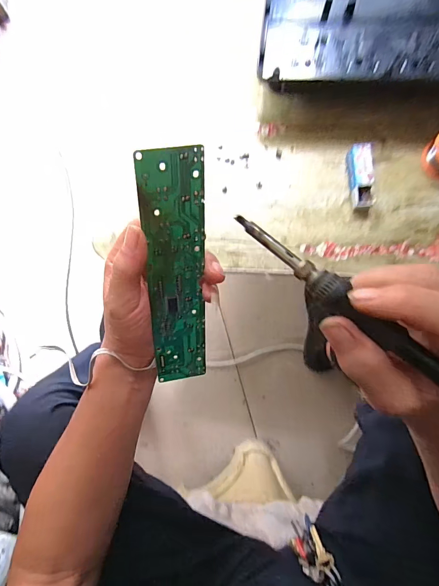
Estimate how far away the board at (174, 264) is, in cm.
27.0
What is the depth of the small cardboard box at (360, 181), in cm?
40.2
